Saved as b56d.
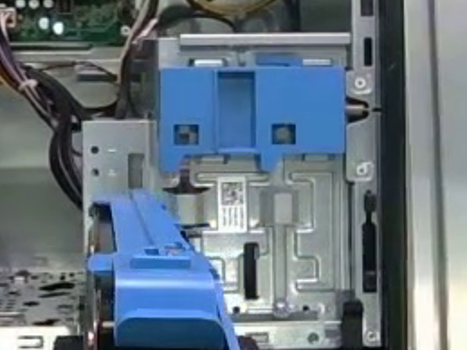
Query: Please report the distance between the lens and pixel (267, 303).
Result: Looks like 13.3 inches.
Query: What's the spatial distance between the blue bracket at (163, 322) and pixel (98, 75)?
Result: Approximately 14.0 inches.
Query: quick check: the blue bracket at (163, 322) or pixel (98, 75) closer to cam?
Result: The blue bracket at (163, 322), it seems.
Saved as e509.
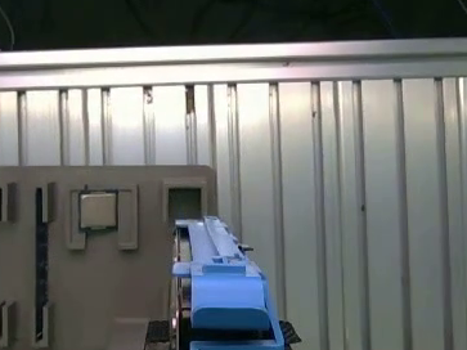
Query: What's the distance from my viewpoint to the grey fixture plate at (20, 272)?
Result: 18.2 inches or so.
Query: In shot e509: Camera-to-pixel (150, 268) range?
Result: I'd estimate 18.7 inches.
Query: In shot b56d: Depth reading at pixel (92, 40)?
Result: It's roughly 17.8 inches from the lens.
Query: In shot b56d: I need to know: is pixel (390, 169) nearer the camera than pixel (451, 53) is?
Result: Yes.
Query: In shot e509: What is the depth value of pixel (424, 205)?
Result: I'd say 20.1 inches.
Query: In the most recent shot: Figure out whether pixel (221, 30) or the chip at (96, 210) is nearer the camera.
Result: That would be the chip at (96, 210).
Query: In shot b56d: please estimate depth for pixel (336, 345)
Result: The camera is 13.3 inches from pixel (336, 345).
